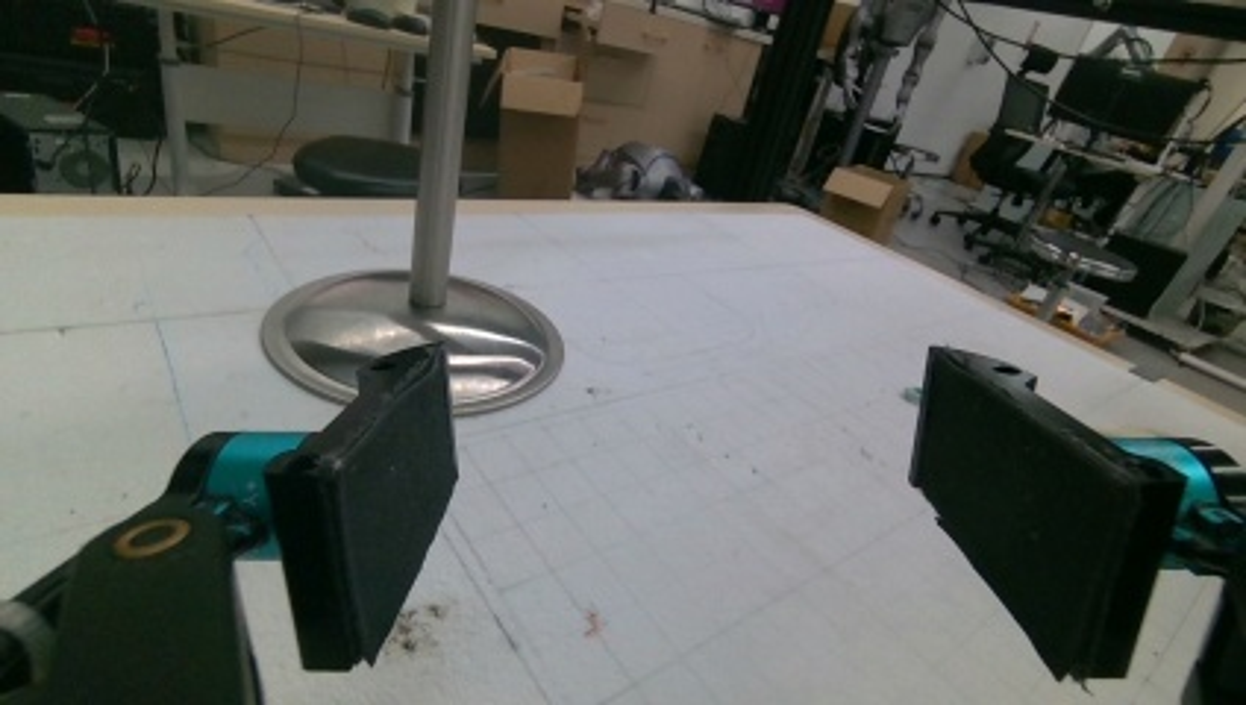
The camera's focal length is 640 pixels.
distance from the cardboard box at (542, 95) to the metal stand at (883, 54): 213.2 cm.
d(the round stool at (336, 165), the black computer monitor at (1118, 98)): 366.8 cm.
